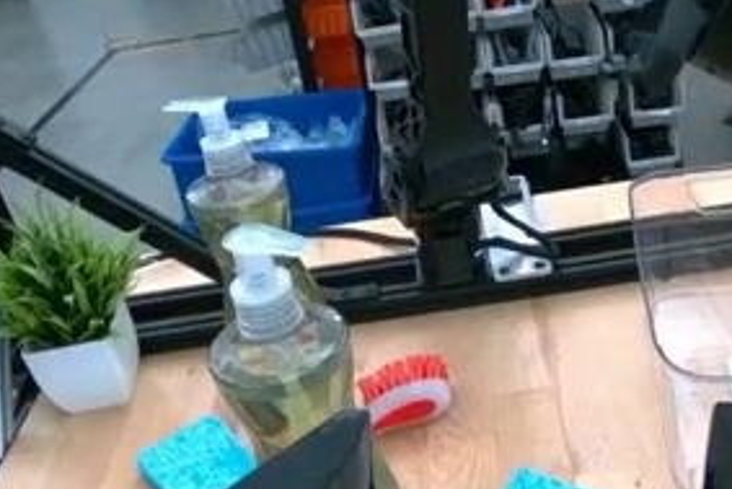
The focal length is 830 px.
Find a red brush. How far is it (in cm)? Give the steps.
Position in the image: (404, 386)
Edges: (397, 360), (417, 422)
Span in pixels = √((417 − 397)² + (422 − 360)²) = 65 px
Actual span ≈ 4.8 cm
Depth = focal length × actual span / span in pixels = 830 × 4.8 / 65 = 61.3 cm
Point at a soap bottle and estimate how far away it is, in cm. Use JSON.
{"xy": [283, 366], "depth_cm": 35.3}
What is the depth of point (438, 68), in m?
0.586
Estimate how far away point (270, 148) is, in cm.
239.6
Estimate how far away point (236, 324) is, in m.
0.357
